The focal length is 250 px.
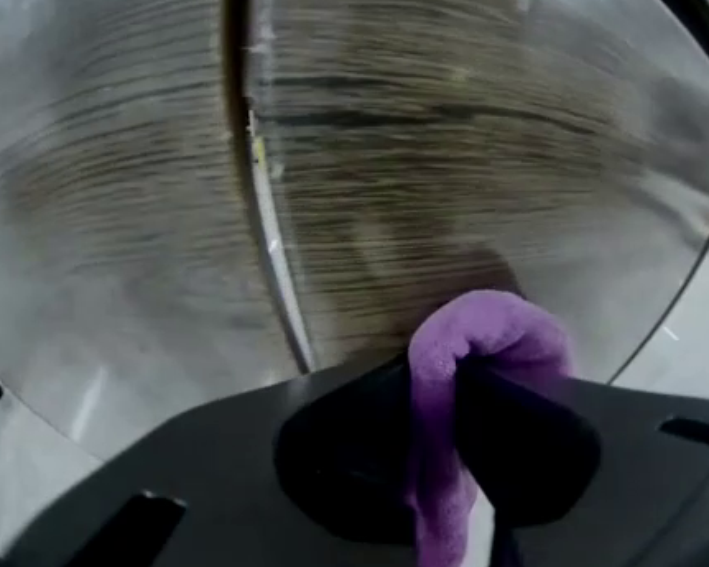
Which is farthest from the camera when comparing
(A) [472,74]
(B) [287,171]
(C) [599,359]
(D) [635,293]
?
(C) [599,359]

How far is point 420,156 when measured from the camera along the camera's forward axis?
2.16 inches

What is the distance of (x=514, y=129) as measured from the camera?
0.049 meters

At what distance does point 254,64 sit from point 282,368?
112 mm

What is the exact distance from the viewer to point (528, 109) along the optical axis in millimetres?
45

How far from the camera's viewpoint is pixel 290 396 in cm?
7.1

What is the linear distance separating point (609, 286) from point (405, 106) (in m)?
0.151

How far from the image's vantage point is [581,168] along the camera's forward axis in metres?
0.055

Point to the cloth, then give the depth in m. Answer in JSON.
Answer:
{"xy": [482, 341], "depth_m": 0.087}

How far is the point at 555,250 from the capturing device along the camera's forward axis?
0.250 ft

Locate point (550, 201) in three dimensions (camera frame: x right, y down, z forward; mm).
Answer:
(65, -26, 63)

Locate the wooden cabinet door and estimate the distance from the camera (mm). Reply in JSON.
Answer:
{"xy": [482, 92], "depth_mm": 43}

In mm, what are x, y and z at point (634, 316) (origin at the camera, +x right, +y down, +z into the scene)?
(225, 42, 128)

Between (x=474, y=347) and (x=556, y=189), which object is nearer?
(x=556, y=189)

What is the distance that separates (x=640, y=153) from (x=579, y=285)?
70 millimetres

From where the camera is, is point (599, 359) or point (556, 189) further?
point (599, 359)

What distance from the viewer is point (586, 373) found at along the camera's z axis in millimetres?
178

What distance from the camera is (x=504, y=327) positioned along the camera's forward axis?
86 mm
